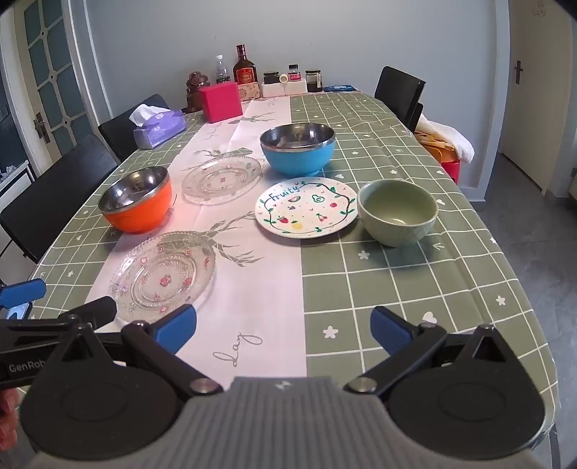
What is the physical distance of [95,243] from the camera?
1.310 ft

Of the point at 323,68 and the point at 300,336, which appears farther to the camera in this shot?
the point at 323,68

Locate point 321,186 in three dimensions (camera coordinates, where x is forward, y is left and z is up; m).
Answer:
(0.422, -0.059, 0.090)

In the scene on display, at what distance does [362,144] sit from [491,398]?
584mm

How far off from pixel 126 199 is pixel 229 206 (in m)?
0.185

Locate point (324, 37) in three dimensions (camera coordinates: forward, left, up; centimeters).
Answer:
(92.2, -17.6, 89.7)

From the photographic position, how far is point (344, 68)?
101.4cm

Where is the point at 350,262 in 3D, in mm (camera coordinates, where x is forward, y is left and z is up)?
(307, -77, -22)

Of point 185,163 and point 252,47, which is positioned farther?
point 252,47

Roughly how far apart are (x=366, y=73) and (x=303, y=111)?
1.731 ft

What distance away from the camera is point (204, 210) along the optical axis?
424 mm

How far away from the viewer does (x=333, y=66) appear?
1009 mm

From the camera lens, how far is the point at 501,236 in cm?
127.3

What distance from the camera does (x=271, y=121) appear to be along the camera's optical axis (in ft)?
2.418

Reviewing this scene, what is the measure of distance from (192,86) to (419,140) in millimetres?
964

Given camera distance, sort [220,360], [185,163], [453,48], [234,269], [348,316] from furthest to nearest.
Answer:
[453,48], [185,163], [234,269], [348,316], [220,360]

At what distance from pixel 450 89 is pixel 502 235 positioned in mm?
936

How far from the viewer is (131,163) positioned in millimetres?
660

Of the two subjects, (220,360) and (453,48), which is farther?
(453,48)

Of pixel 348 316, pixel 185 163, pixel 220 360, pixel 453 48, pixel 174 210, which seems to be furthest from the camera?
pixel 453 48

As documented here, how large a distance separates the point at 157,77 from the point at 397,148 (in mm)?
1160

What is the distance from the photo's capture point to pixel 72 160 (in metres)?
0.554

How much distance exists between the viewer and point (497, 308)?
0.729 feet
